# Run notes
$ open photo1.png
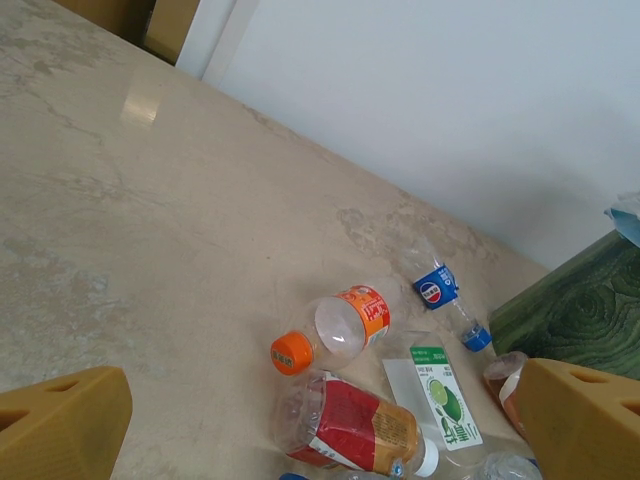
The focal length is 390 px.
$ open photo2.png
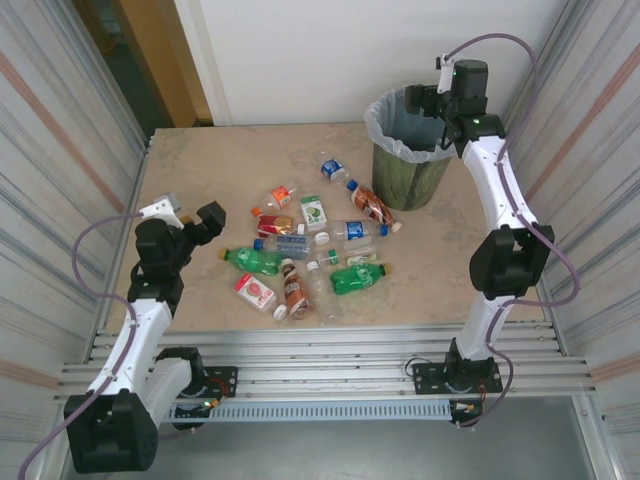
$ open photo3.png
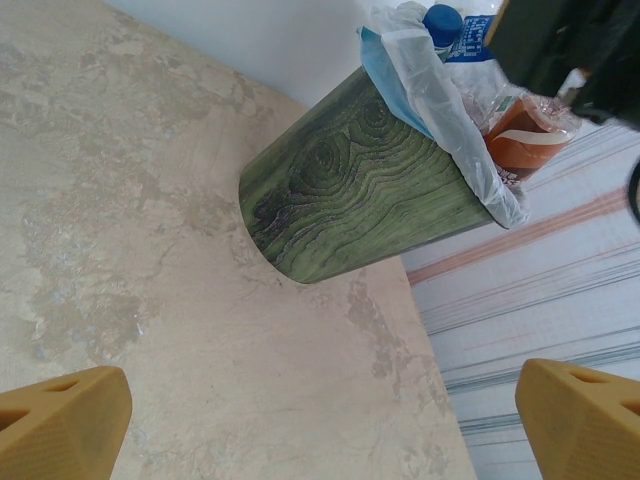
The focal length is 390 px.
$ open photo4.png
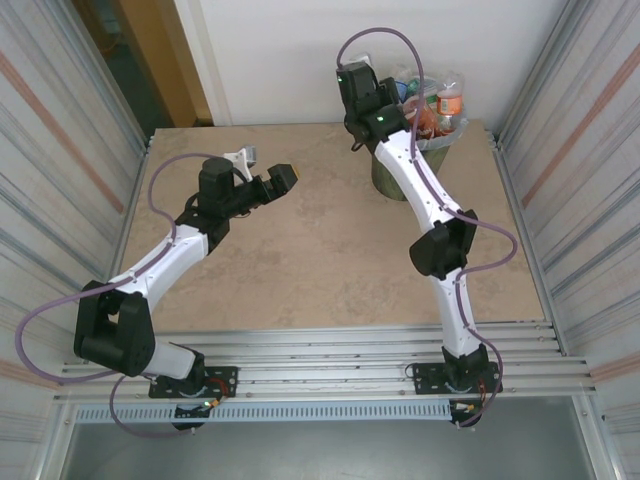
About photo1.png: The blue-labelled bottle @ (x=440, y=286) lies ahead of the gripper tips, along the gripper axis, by 0.33 m.
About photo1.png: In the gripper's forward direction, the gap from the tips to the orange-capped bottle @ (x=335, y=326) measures 0.19 m.
